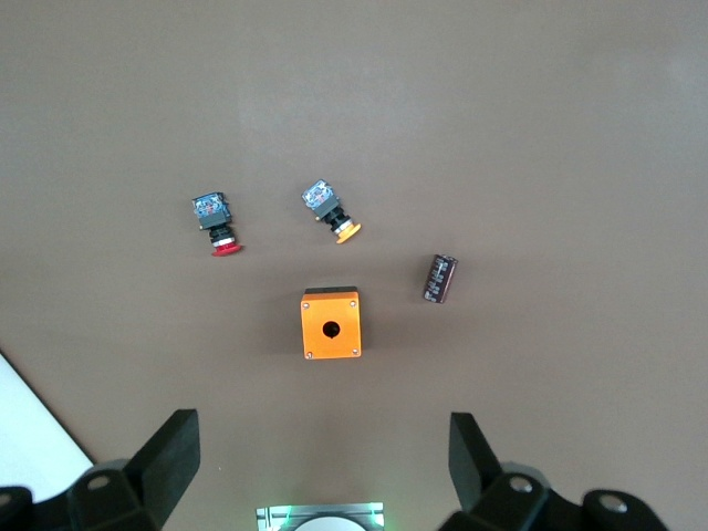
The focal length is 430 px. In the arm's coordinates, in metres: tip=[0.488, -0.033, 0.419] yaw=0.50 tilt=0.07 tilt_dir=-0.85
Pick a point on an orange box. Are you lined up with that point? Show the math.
Orange box: at (328, 309)
Spot straight below the gripper: (340, 255)
Error right in the image ≈ -0.017 m
Error up in the image ≈ -0.058 m
Image right, in the arm's axes = (cos(yaw), sin(yaw)) = (cos(0.50), sin(0.50)) = (0.878, 0.479)
Image up, in the arm's axes = (-sin(yaw), cos(yaw)) = (-0.479, 0.878)
Move = error right × image right + error up × image up = -0.017 × (0.878, 0.479) + (-0.058) × (-0.479, 0.878) = (0.013, -0.059) m
Goal = tip + move = (0.488, -0.033) + (0.013, -0.059) = (0.501, -0.092) m
Length of the move = √(0.013² + (-0.059)²) = 0.060 m
Lined up (within 0.02 m)? 0.060 ≥ 0.02, so no
